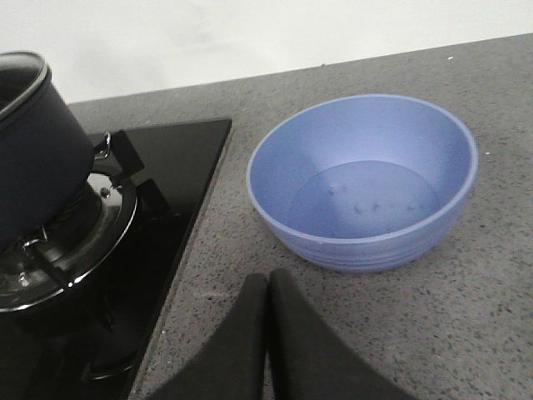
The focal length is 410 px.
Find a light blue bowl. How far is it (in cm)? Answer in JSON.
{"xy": [360, 182], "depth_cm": 33.4}
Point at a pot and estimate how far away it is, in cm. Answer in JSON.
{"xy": [47, 153], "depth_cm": 30.7}
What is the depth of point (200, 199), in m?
0.386
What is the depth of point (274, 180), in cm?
32.4
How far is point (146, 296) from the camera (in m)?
0.319
